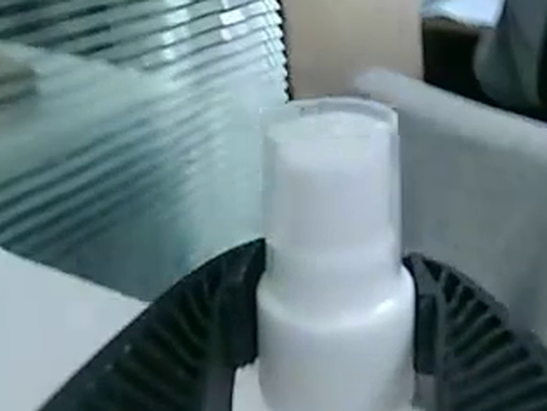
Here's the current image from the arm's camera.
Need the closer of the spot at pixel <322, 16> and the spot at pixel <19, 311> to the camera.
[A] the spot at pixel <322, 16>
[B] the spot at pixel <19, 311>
[B]
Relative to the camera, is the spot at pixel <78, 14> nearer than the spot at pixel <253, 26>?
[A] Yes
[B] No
[A]
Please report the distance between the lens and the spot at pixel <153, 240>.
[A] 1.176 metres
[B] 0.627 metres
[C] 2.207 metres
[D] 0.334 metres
[A]
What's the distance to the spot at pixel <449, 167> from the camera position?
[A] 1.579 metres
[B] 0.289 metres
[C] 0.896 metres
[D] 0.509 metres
[D]
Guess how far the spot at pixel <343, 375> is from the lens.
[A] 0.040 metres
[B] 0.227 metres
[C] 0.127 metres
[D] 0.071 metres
[C]
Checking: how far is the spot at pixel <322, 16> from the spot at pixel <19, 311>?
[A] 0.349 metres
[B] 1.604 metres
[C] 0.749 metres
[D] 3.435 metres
[C]
